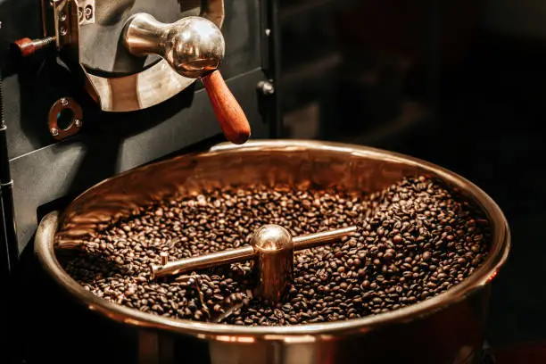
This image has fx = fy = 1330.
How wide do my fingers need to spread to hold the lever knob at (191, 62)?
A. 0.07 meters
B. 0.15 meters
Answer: A. 0.07 meters
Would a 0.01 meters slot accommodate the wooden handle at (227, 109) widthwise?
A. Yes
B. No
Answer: B. No
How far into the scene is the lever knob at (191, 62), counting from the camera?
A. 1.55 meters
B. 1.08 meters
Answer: A. 1.55 meters
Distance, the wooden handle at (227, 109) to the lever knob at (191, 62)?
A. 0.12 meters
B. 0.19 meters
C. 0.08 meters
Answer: C. 0.08 meters
